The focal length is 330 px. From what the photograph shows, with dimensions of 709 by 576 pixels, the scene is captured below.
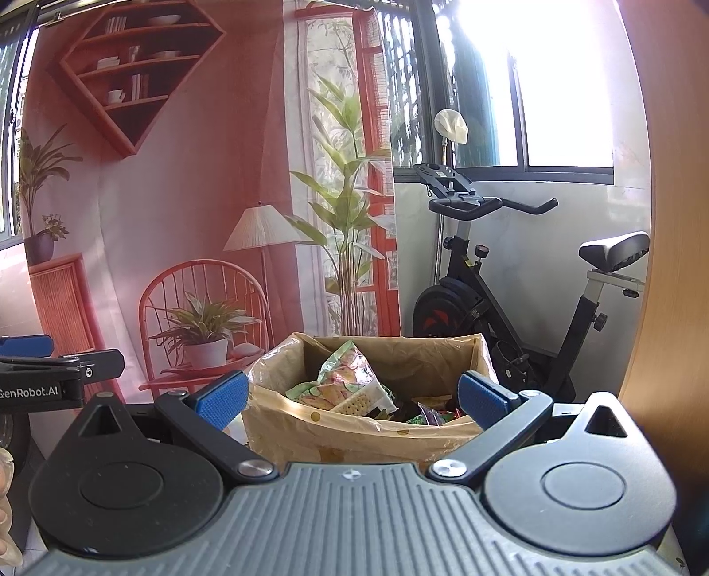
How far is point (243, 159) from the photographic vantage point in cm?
85.5

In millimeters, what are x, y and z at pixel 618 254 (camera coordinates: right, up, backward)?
(658, 94, -617)

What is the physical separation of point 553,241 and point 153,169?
1371mm

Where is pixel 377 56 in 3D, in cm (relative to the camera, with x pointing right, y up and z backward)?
(9.4, 85.2, -97.4)

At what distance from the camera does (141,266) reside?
2.556 ft

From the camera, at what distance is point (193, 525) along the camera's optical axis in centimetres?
3.8

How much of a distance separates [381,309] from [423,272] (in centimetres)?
54.4

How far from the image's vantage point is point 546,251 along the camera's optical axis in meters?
1.142

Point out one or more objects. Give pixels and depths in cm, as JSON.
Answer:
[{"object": "green snack bag", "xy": [346, 377], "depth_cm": 43.6}, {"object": "box", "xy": [355, 437], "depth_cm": 31.1}, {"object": "cracker pack", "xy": [361, 403], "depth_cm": 39.4}]

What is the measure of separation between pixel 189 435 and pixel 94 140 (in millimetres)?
975

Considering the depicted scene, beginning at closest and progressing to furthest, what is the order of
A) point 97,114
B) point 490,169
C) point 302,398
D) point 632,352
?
point 302,398
point 632,352
point 97,114
point 490,169

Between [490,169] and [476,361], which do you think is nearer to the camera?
[476,361]

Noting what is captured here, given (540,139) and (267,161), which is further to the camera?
(540,139)

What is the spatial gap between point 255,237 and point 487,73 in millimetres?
1429

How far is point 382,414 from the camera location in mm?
395

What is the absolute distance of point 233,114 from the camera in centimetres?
80.5

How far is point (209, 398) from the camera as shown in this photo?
0.091 m

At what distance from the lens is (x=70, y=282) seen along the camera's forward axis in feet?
2.192
